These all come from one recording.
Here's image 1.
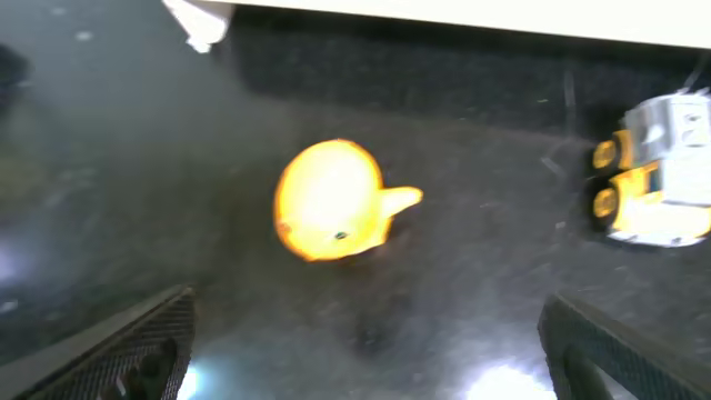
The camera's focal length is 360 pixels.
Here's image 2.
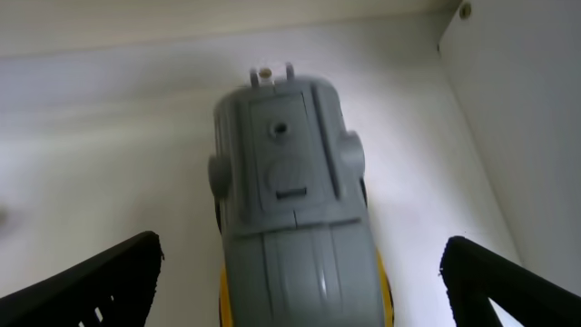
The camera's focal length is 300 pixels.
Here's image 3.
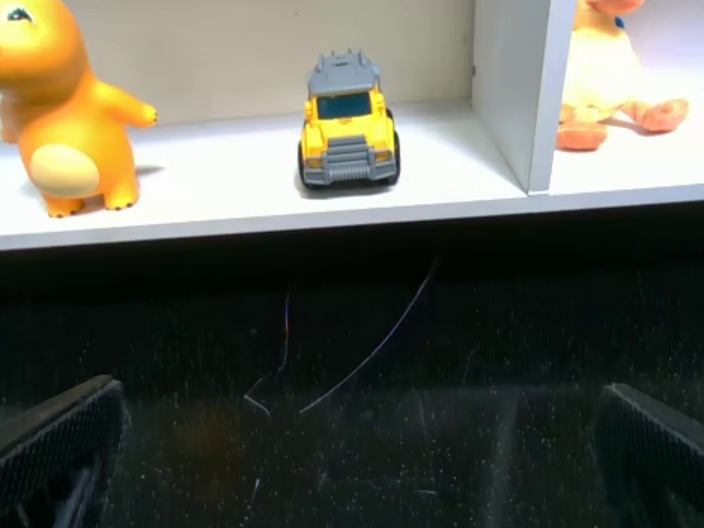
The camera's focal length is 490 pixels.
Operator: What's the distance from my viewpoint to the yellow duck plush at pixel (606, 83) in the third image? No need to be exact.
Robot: I'd estimate 347 mm.
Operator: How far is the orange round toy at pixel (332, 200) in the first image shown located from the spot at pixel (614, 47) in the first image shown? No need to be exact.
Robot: Estimated: 337 mm.
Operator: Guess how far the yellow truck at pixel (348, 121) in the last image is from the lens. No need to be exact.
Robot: The yellow truck at pixel (348, 121) in the last image sits about 299 mm away.
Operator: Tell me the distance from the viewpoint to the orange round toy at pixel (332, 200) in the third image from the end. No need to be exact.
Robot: 193 mm from the camera.
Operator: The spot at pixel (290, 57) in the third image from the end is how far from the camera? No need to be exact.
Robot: About 396 mm.
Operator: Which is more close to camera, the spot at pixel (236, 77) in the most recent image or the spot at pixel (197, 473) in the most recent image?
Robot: Pretty sure it's the spot at pixel (197, 473) in the most recent image.
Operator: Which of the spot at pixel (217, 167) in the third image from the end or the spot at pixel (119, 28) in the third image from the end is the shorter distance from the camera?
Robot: The spot at pixel (217, 167) in the third image from the end, I think.
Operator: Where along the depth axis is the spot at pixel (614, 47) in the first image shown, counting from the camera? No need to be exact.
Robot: 342 mm from the camera.
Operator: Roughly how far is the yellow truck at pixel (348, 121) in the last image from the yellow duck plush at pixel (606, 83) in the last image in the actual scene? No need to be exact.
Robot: Looks like 190 mm.
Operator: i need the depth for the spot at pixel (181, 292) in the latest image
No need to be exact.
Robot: Roughly 403 mm from the viewpoint.
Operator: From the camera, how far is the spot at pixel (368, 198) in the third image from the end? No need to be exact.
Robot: It's roughly 202 mm from the lens.
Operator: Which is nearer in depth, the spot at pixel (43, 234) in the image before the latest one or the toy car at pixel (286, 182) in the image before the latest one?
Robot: The toy car at pixel (286, 182) in the image before the latest one is closer.
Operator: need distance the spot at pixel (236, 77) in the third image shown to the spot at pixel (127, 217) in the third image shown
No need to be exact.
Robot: 194 mm
